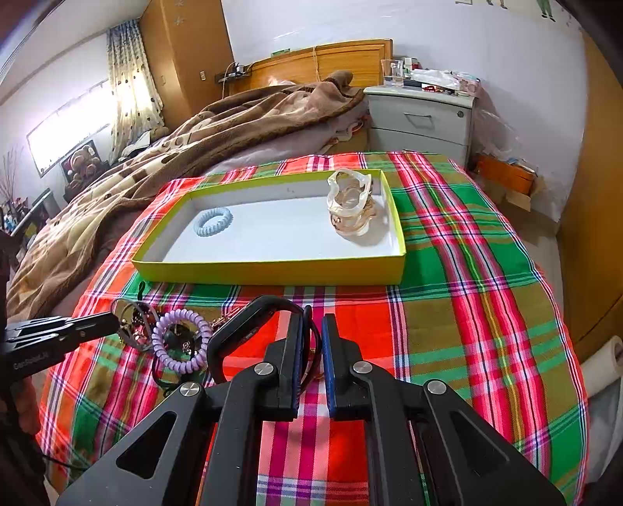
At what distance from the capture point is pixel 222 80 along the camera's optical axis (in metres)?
1.473

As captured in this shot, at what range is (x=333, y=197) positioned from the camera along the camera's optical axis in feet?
0.742

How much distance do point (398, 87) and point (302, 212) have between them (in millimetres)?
778

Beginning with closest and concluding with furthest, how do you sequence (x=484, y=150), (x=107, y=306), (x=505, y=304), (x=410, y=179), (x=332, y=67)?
(x=505, y=304) → (x=107, y=306) → (x=410, y=179) → (x=484, y=150) → (x=332, y=67)

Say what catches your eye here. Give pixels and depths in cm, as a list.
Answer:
- black wristband [241,327]: 12.0 cm
- checked cloth [467,253]: 19.3 cm

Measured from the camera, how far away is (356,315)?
6.80 inches

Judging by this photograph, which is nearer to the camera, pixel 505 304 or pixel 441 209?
pixel 505 304

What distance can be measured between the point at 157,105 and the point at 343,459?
2.823m

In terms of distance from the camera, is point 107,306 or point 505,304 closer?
point 505,304

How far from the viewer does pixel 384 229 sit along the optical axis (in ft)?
0.768

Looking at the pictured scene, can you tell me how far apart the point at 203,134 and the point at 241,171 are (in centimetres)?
74.8

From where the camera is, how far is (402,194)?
0.924 ft

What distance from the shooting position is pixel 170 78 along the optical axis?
133.0 centimetres

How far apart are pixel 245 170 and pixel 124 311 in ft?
1.029

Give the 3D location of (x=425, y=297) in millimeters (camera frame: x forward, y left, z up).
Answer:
(171, -90, -29)

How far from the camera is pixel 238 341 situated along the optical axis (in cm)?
12.0

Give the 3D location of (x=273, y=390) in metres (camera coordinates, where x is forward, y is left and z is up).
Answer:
(0.071, 0.012, -0.043)

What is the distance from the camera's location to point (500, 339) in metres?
0.131
